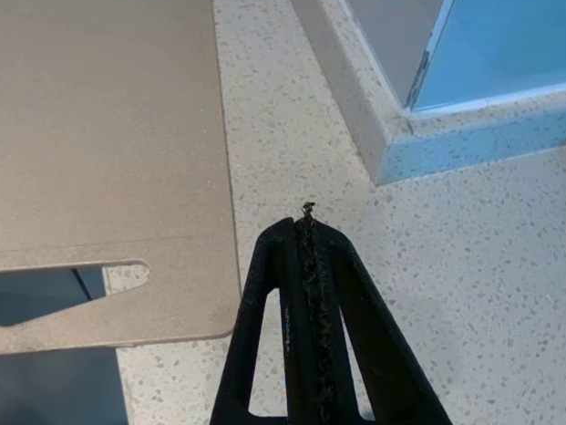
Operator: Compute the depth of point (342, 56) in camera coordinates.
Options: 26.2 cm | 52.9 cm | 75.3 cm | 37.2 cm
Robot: 37.2 cm
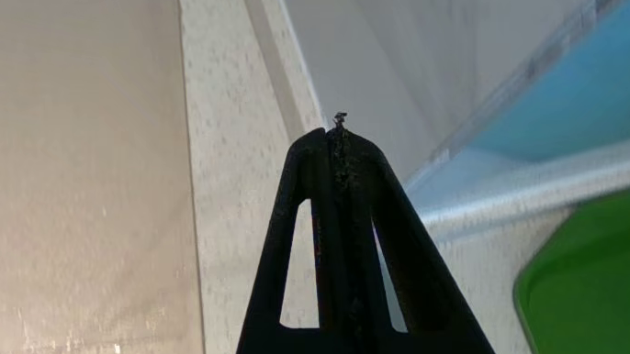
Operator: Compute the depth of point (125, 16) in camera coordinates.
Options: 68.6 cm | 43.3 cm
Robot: 43.3 cm
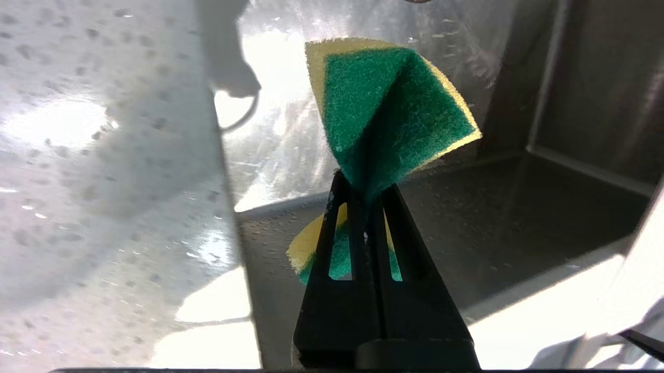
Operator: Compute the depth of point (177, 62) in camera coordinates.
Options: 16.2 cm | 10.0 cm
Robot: 10.0 cm
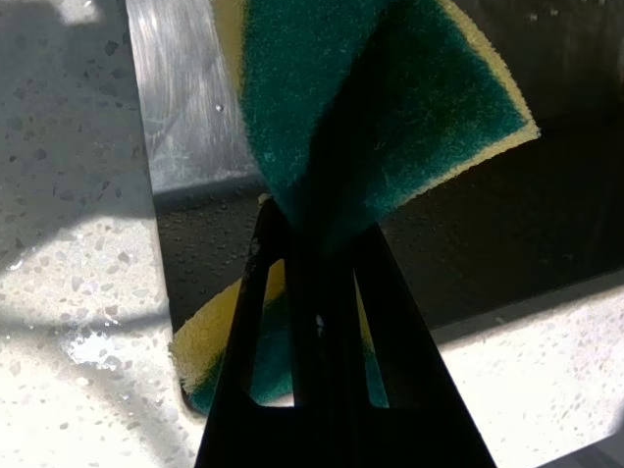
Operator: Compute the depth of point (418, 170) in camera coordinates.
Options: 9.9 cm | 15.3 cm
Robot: 9.9 cm
